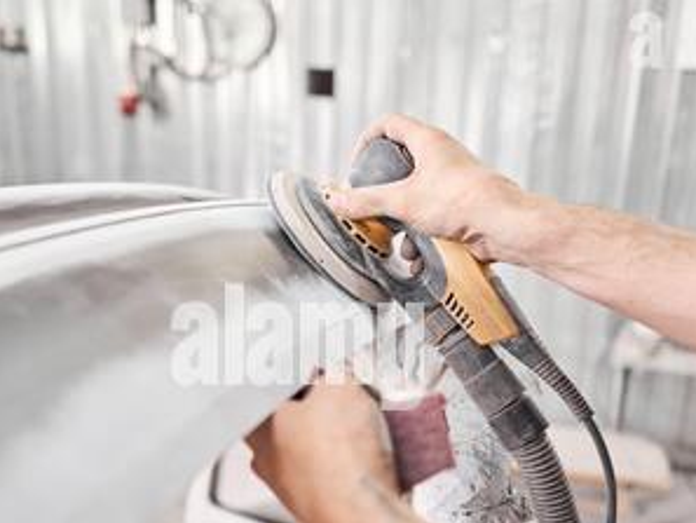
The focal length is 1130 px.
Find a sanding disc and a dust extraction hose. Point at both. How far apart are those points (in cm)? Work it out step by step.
Sanding disc: at (319, 242), depth: about 95.1 cm
Dust extraction hose: at (519, 442), depth: about 96.4 cm
Offset in the image plane: about 23.9 cm
Depth offset = 96.4 - 95.1 = 1.3 cm
Total distance = sqrt(offset in the image plane^2 + depth offset^2) = sqrt(23.9^2 + 1.3^2) = 23.9 cm
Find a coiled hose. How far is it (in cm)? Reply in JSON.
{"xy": [554, 510], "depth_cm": 96.8}
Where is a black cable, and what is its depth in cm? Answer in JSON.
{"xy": [584, 418], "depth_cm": 105.2}
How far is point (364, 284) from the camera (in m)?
0.952
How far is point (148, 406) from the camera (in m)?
0.691
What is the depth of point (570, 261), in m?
1.077
